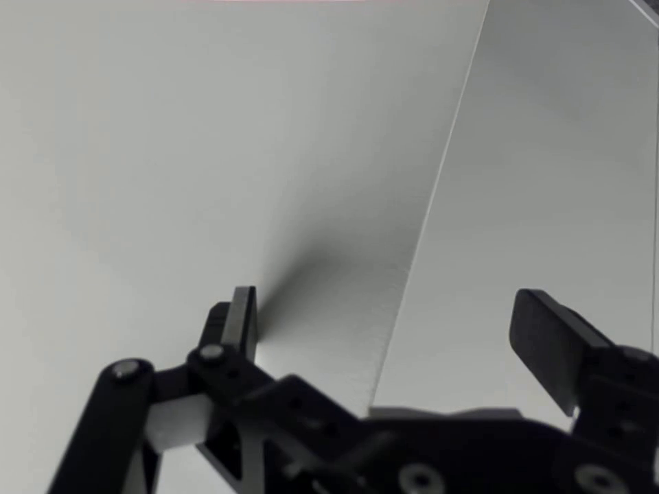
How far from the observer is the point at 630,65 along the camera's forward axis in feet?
3.686

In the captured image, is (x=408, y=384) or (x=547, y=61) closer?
(x=408, y=384)

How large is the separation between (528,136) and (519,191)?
12.2 cm

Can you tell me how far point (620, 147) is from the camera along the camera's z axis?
3.256 ft

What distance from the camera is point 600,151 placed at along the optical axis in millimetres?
951

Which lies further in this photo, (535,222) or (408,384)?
(535,222)

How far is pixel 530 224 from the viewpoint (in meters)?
0.785

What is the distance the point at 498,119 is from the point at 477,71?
0.300 ft

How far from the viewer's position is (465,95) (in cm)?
79.4

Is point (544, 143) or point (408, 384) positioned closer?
point (408, 384)

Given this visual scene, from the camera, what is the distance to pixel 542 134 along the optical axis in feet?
2.861

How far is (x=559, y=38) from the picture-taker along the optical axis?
99.8 centimetres

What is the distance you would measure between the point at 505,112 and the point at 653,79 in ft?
1.882

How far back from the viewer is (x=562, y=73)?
96.4cm

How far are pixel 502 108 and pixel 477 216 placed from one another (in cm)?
23.2

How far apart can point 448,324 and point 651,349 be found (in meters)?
0.449

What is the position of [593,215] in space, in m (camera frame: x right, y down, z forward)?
(0.466, -0.057, 0.879)

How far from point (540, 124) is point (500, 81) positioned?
0.108m

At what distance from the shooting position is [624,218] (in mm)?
925

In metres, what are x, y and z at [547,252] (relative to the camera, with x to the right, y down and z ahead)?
(0.346, 0.009, 0.785)

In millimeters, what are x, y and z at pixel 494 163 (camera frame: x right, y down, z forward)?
(263, -134, 782)
